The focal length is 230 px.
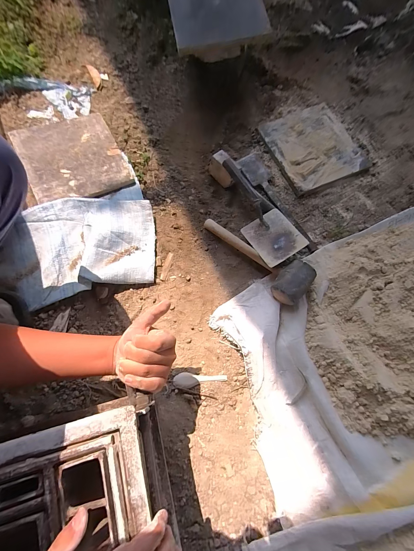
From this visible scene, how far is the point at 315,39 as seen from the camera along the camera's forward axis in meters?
0.80

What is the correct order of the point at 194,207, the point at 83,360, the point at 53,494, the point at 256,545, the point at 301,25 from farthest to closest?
the point at 301,25 > the point at 194,207 > the point at 256,545 > the point at 83,360 > the point at 53,494

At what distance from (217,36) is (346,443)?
3.599ft

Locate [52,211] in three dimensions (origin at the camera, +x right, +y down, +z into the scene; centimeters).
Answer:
(-36.4, -15.0, 54.1)

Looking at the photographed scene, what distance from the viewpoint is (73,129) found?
628 mm

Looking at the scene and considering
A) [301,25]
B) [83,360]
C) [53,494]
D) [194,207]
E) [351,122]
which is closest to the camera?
[53,494]

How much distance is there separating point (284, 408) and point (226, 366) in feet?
0.46

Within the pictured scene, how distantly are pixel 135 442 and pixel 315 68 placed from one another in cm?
113.1

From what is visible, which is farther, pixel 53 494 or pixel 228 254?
pixel 228 254

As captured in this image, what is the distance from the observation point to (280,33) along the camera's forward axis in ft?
2.68

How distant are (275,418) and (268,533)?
0.19 meters

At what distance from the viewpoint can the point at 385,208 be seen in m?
0.63

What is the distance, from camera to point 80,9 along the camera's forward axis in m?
0.81

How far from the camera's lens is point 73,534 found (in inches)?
8.84

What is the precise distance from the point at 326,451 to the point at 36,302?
687mm

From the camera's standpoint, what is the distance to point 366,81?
0.78 metres

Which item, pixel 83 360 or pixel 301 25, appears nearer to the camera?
pixel 83 360

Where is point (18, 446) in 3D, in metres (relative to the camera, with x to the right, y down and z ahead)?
(-0.220, 0.200, 0.268)

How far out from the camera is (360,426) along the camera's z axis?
466 mm

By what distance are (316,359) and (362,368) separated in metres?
0.09

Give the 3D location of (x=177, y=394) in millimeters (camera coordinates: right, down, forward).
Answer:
(-64, 255, 489)

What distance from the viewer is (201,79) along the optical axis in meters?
0.75

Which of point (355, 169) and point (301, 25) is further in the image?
point (301, 25)
